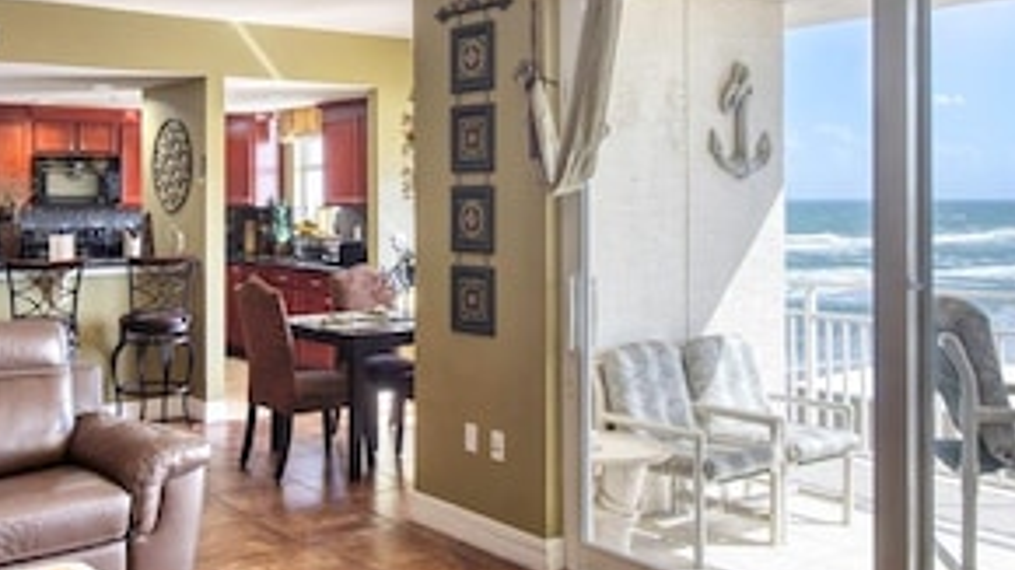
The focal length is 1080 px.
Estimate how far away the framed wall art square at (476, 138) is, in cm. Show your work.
Edges: (472, 104), (473, 174)
Real size: about 29.5 cm
Size in the image = sqrt((473 - 472)^2 + (174 - 104)^2) = 70 px
Depth = focal length * real size / size in the image = 1080 * 29.5 / 70 = 455.1 cm
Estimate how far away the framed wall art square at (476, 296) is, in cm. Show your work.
Edges: (473, 264), (473, 336)
Real size: about 30.4 cm
Size in the image = 336 - 264 = 72 px
Depth = focal length * real size / size in the image = 1080 * 30.4 / 72 = 456.0 cm
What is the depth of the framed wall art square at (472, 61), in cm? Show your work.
Edges: (471, 22), (472, 93)
Real size: about 30.1 cm
Size in the image = sqrt((472 - 471)^2 + (93 - 22)^2) = 71 px
Depth = focal length * real size / size in the image = 1080 * 30.1 / 71 = 457.9 cm
